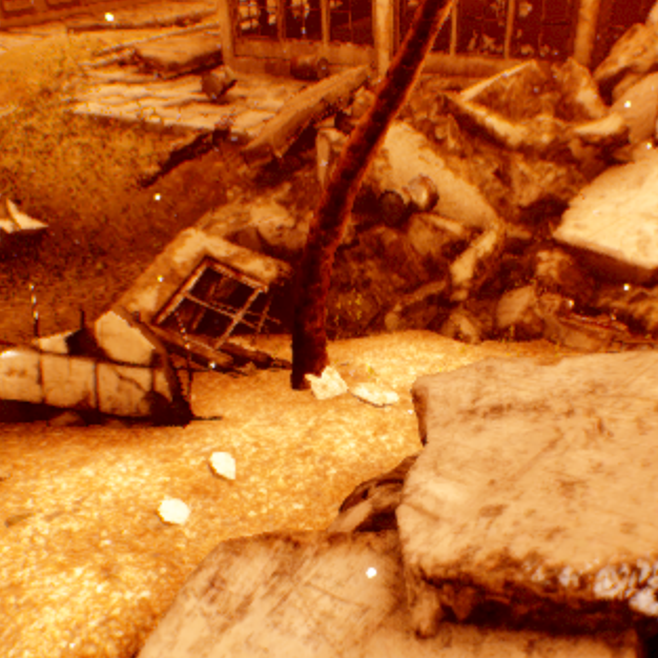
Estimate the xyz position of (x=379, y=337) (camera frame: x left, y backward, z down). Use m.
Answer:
(-0.71, -9.20, 0.16)

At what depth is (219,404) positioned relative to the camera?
7.46 meters

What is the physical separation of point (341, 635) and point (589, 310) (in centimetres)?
719

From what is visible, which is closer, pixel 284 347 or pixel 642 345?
pixel 642 345

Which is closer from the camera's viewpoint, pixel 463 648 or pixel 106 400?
pixel 463 648

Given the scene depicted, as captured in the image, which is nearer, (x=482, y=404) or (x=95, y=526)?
(x=482, y=404)

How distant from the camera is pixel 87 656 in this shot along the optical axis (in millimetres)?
4452

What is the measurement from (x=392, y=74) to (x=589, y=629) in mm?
5097

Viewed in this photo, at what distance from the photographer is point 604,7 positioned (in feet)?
51.0

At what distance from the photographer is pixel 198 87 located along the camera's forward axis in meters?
19.2

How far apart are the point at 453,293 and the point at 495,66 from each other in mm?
9950

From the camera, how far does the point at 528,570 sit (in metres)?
3.11

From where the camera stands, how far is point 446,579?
330 centimetres

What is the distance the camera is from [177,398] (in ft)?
22.3

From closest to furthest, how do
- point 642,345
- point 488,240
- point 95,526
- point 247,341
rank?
point 95,526 → point 642,345 → point 247,341 → point 488,240

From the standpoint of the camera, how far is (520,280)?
9.95 metres

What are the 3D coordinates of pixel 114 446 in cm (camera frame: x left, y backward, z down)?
(204, -655, 116)

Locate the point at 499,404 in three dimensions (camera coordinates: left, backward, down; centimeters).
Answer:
(-118, -453, 53)

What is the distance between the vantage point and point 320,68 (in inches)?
754

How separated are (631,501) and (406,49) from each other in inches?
181

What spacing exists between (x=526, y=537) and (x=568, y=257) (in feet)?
24.7

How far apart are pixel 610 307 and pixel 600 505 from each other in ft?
21.1

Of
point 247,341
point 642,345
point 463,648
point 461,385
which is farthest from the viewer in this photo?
point 247,341
